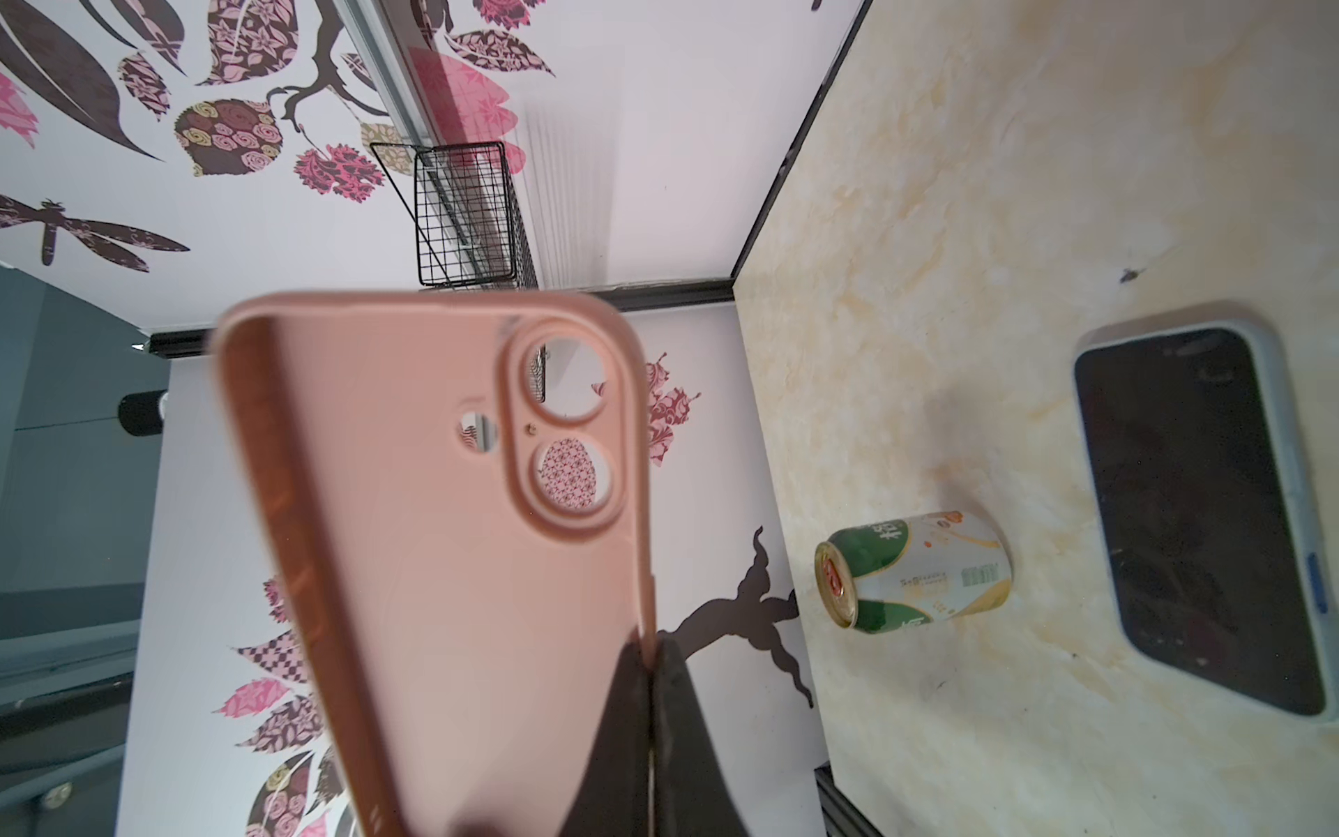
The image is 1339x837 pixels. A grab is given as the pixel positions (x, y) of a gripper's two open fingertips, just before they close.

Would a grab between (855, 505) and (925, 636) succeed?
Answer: Yes

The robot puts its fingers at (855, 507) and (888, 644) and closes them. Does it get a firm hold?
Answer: Yes

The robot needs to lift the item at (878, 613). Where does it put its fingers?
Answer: [[857, 511], [900, 648]]

